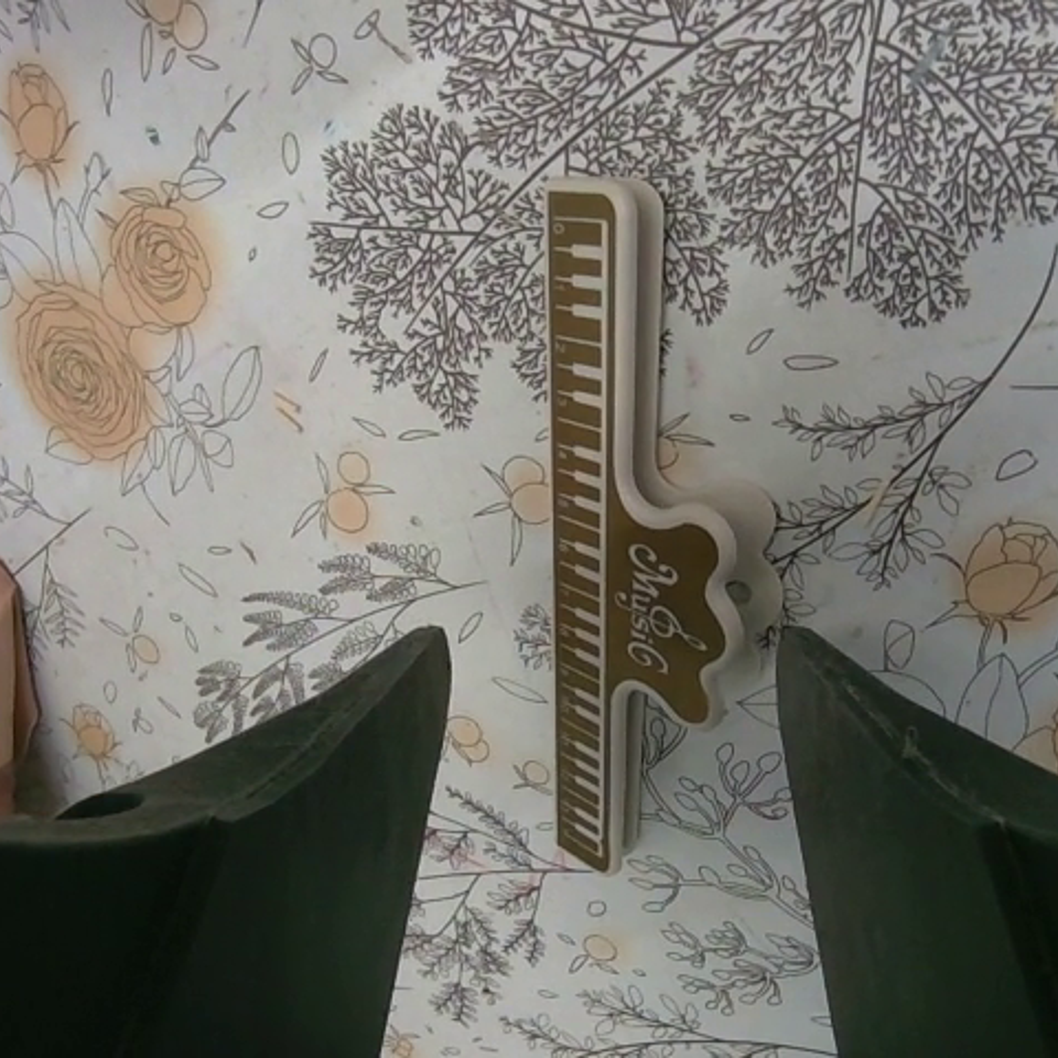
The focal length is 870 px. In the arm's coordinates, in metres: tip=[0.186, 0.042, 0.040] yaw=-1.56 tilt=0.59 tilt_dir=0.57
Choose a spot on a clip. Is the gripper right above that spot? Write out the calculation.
Clip: pixel (616, 552)
Where the gripper would land: (642, 609)
Offset right in the picture: about -0.007 m
Offset up in the picture: about 0.009 m
Picture right, in the arm's axes = (cos(yaw), sin(yaw)) = (cos(-1.56), sin(-1.56)) = (0.011, -1.000)
Picture up, in the arm's axes = (-sin(yaw), cos(yaw)) = (1.000, 0.011)
Move = offset right * picture right + offset up * picture up = -0.007 * (0.011, -1.000) + 0.009 * (1.000, 0.011) = (0.009, 0.007) m
New position = tip + move = (0.186, 0.042) + (0.009, 0.007) = (0.195, 0.049) m
Distance to move = sqrt(0.009^2 + 0.007^2) = 0.011 m
Lined up (within 0.02 m)? 0.011 < 0.02, so yes
